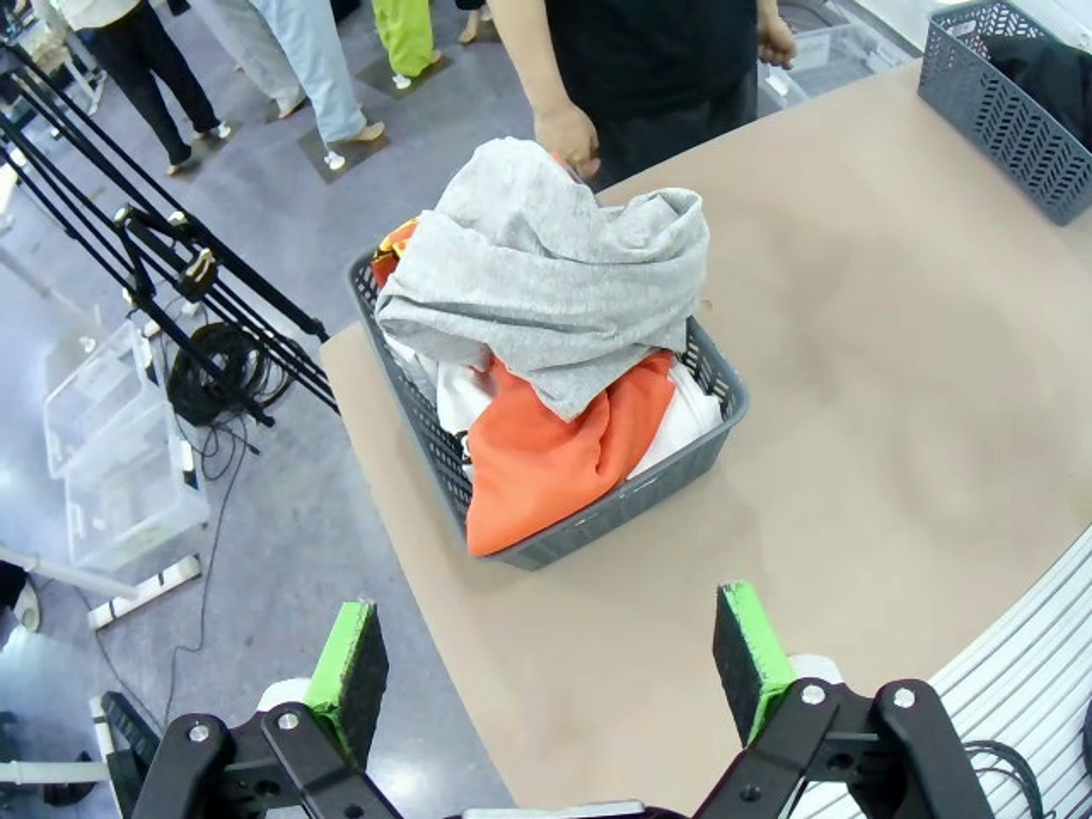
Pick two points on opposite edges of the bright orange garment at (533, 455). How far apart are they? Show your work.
Physical size ≈ 12.3 cm
Endpoints: (472, 458), (645, 450)
Size in pixels = √((645 - 472)² + (458 - 450)²) = 173 px
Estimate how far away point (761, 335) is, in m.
0.563
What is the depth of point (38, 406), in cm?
200.3
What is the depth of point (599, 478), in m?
0.387
